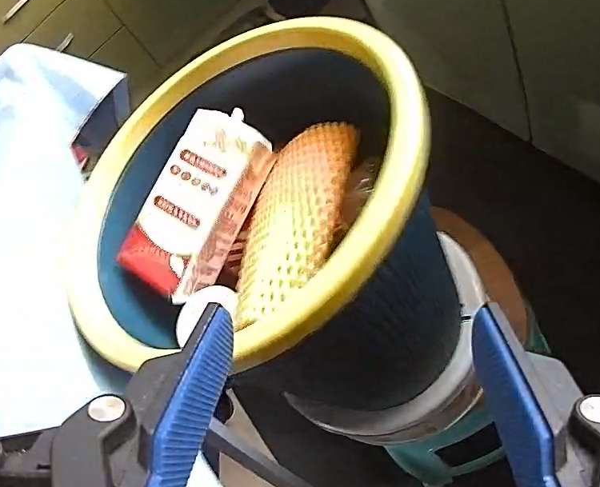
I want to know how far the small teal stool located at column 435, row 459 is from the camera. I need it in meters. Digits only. 0.595
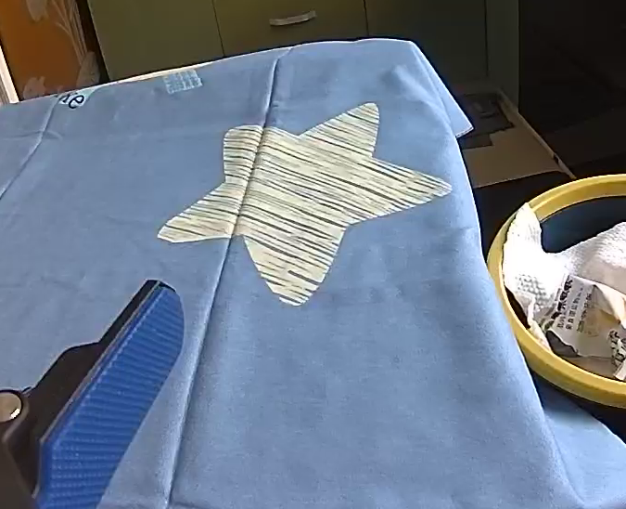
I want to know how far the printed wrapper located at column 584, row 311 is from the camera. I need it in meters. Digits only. 0.346
